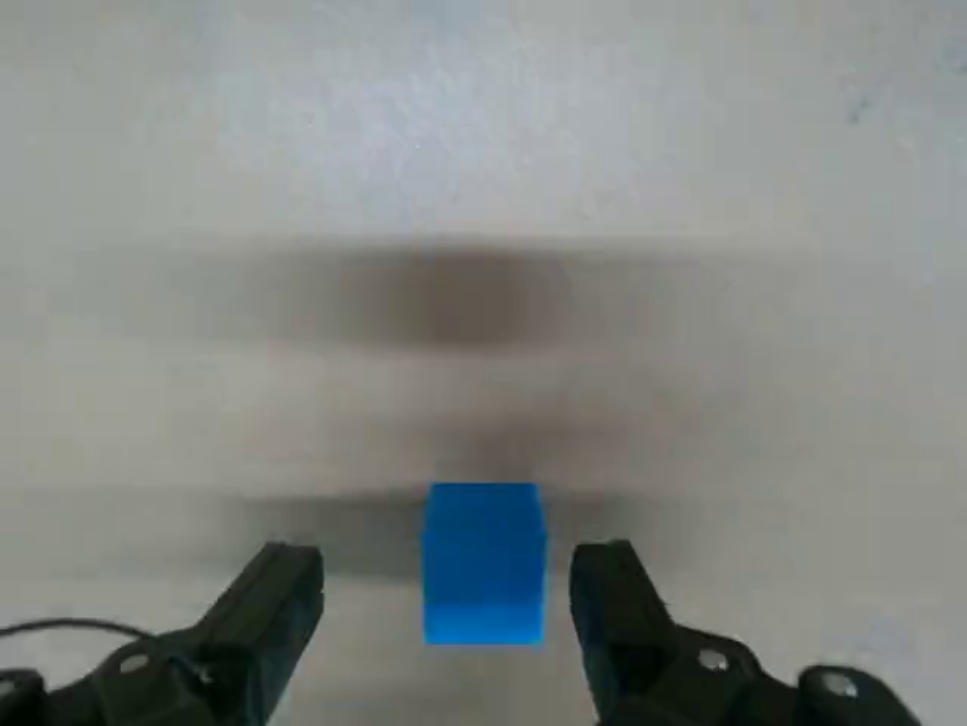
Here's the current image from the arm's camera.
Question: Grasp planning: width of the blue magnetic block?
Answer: 3.5 cm

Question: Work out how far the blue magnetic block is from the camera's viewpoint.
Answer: 16.3 cm

